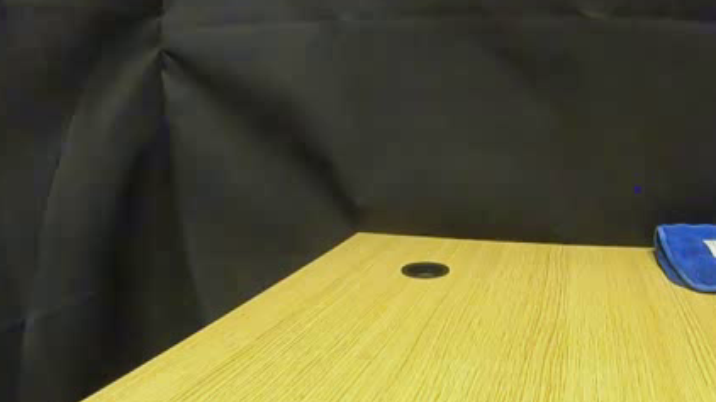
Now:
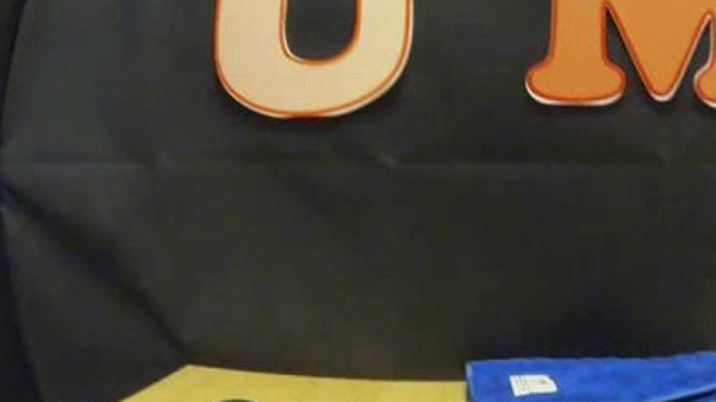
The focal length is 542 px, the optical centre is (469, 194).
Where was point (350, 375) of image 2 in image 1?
[536, 237]
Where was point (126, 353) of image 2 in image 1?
[297, 222]
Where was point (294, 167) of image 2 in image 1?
[495, 24]
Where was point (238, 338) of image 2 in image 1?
[421, 198]
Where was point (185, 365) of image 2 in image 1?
[357, 234]
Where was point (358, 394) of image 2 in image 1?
[547, 257]
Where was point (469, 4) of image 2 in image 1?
out of view
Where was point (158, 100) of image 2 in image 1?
out of view
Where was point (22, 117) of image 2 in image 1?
out of view
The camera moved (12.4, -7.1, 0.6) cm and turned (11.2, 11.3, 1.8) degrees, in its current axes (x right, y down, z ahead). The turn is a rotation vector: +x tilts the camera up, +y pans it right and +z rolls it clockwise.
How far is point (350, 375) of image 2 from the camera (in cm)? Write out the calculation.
In image 1: (536, 237)
Lens distortion: too large to triangulate
Estimated depth ≈ 72.0 cm
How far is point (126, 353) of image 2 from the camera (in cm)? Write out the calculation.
In image 1: (297, 222)
Lens distortion: too large to triangulate
Estimated depth ≈ 66.8 cm
